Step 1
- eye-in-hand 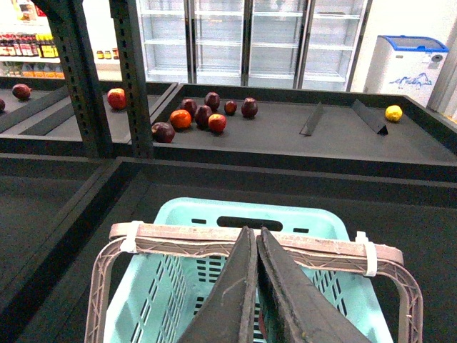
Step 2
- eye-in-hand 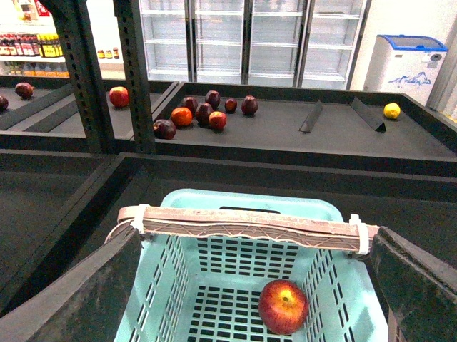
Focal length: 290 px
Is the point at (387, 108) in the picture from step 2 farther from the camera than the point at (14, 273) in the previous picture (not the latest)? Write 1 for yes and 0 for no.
1

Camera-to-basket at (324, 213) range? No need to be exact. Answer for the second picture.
0.45 m.

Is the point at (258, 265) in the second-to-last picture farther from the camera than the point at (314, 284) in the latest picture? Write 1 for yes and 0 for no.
0

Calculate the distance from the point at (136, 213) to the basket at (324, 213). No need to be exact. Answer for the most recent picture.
0.30 m.

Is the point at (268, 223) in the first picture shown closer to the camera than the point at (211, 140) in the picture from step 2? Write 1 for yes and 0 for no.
1

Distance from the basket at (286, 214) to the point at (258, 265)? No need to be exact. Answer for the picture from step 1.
0.38 m.

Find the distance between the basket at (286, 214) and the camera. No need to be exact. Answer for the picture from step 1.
0.45 m.

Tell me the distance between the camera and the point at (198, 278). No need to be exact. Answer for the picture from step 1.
0.53 m.

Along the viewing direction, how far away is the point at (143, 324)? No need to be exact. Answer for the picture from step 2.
0.35 m.

